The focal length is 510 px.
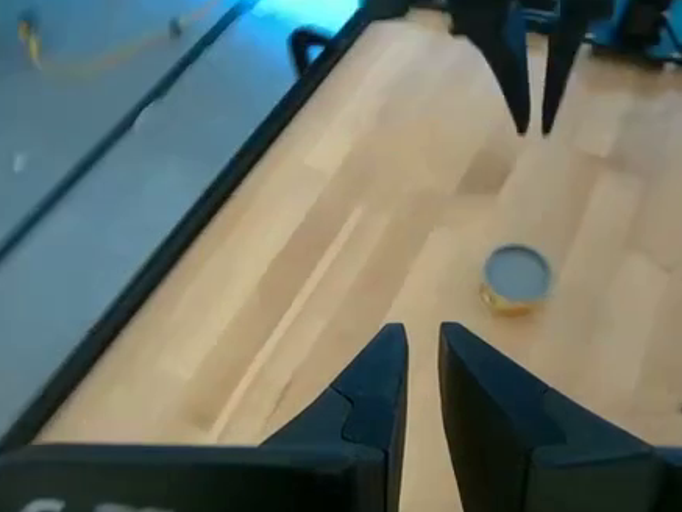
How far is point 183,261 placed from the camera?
582 mm

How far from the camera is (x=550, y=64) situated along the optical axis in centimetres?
26.9

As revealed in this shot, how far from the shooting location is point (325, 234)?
22.53 inches

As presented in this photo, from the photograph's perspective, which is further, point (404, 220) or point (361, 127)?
point (361, 127)

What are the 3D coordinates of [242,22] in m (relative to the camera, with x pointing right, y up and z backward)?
(-0.431, 1.031, -2.251)

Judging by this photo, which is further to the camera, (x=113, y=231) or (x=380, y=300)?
(x=113, y=231)

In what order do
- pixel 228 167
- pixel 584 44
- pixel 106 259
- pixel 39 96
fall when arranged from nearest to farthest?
pixel 228 167 → pixel 584 44 → pixel 106 259 → pixel 39 96

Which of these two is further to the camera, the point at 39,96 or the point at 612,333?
the point at 39,96

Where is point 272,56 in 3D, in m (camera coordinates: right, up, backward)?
(-0.280, 0.820, -2.095)

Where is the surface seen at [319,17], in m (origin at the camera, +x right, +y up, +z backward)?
(-0.092, 1.034, -2.197)

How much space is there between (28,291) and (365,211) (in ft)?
4.898

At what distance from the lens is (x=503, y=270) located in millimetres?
491

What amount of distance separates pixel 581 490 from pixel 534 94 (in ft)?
2.244

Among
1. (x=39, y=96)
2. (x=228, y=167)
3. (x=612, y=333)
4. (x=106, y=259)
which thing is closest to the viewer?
(x=612, y=333)

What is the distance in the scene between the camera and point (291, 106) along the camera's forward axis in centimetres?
67.9

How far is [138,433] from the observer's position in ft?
1.587

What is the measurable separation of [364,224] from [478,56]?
12.55 inches

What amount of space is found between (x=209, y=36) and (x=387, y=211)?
1981mm

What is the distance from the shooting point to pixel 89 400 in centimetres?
50.9

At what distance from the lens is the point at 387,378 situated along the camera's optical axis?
77 millimetres

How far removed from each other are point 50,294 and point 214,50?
1189 mm

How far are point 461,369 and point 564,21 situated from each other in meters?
0.239

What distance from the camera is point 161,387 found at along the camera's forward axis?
50.5 cm
